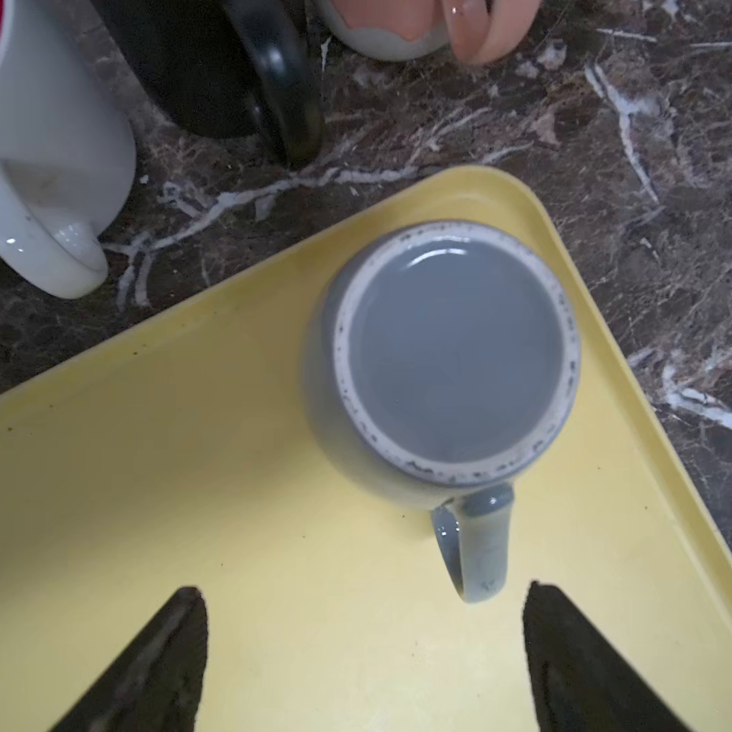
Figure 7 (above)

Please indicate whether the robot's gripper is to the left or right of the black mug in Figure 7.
right

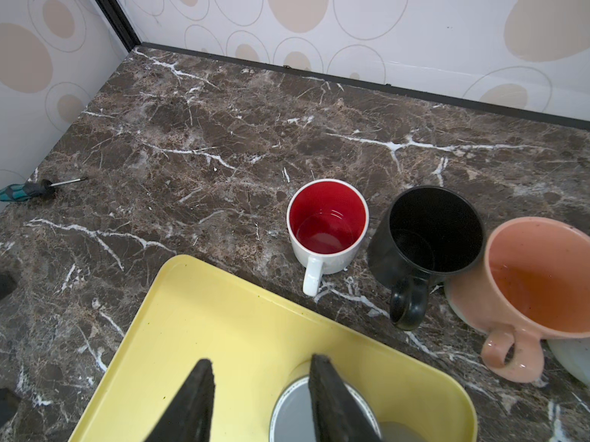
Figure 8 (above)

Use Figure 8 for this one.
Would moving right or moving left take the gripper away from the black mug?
left

